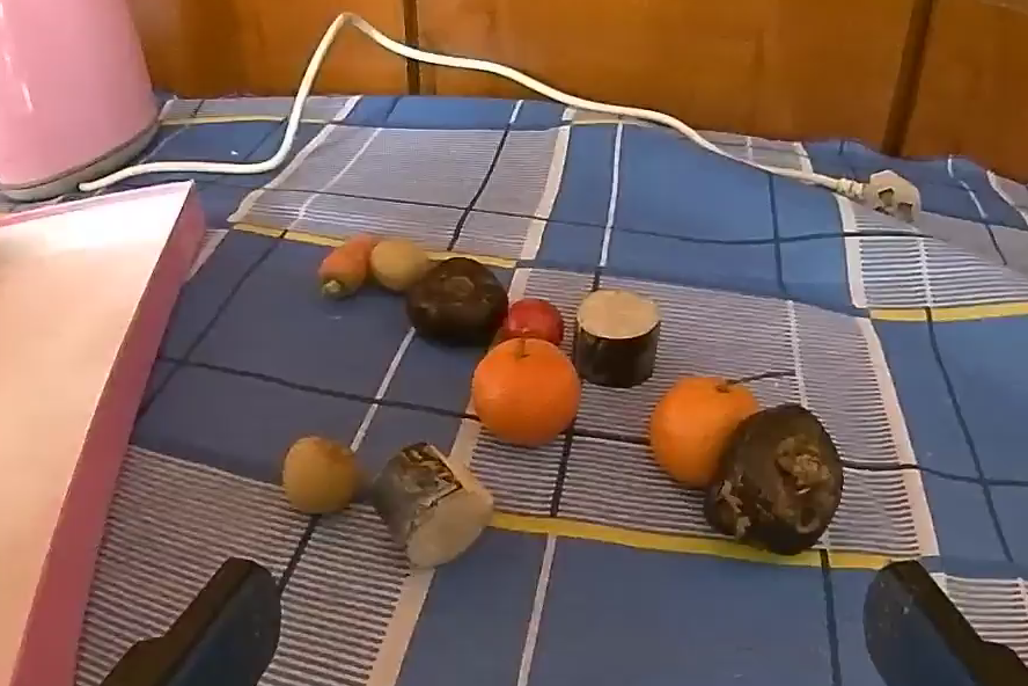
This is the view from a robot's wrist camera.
need width of the cut round stub at column 615, row 325
Roughly 1.3 in.
I'd like the distance from the camera to the cut round stub at column 615, row 325.
Roughly 10.9 in.
Judging from the image, how far is the cut round stub at column 615, row 325 from the pink electric kettle at column 49, row 48?
Roughly 16.3 in.
